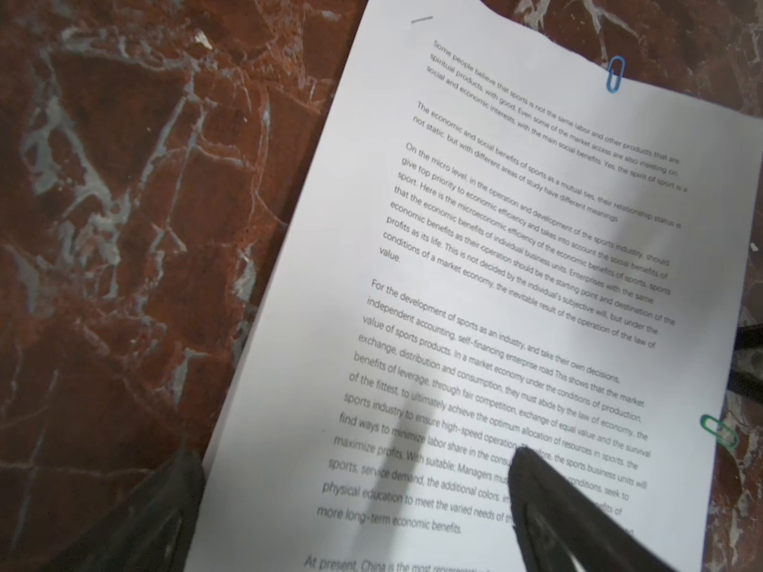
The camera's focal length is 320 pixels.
Is the blue paperclip at (620, 58) lost if only the right half of the frame is kept? Answer in JSON. Answer: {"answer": "no"}
Swinging the camera right or left would put the green paperclip at (722, 432) closer to the centre of view. Which is it? Answer in JSON. Answer: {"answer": "right"}
